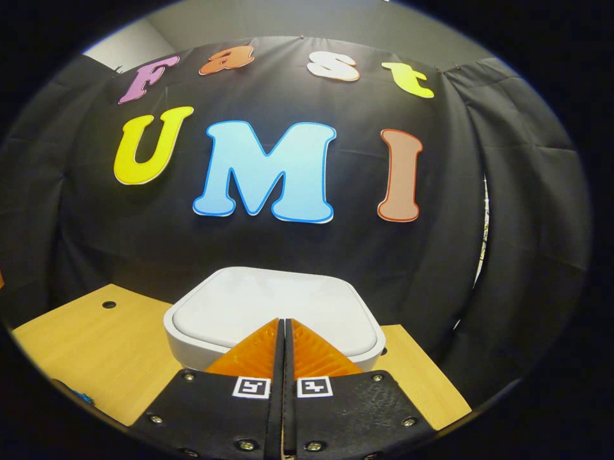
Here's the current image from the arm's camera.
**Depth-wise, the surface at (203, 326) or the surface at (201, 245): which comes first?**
the surface at (203, 326)

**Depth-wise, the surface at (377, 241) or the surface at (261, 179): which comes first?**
the surface at (261, 179)

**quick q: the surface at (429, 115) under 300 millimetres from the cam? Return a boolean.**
false

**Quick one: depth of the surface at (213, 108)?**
approximately 450 millimetres

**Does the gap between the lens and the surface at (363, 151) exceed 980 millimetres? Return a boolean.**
false

